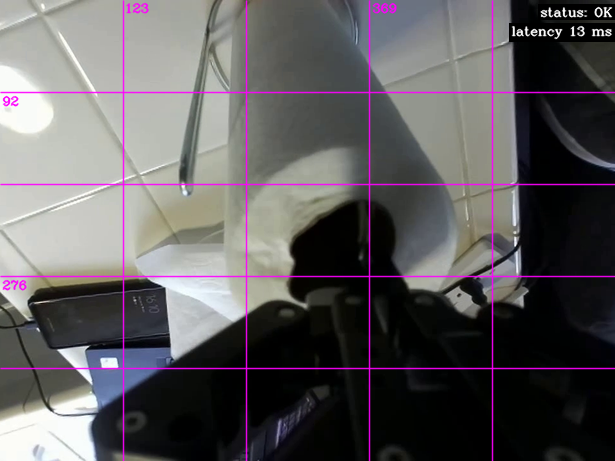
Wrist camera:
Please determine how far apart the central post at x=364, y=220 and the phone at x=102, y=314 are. 448mm
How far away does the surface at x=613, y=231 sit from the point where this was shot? 871mm
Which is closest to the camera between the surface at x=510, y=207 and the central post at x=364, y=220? the central post at x=364, y=220
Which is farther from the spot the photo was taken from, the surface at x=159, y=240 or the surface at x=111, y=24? the surface at x=159, y=240
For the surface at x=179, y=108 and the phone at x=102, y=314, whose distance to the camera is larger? the phone at x=102, y=314
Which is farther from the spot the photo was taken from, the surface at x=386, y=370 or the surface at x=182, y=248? the surface at x=182, y=248
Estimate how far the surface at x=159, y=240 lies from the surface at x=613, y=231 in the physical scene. 795mm
